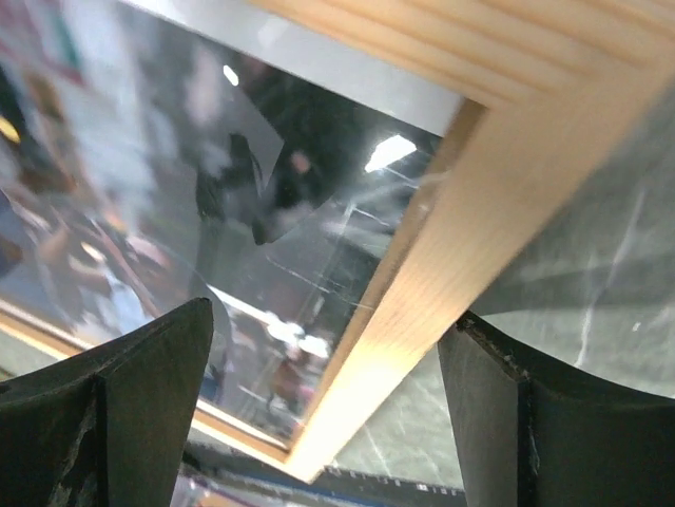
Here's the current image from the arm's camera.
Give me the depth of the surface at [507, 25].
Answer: 7.1 cm
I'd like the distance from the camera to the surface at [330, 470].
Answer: 35.4 cm
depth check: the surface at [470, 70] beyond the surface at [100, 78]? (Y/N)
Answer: N
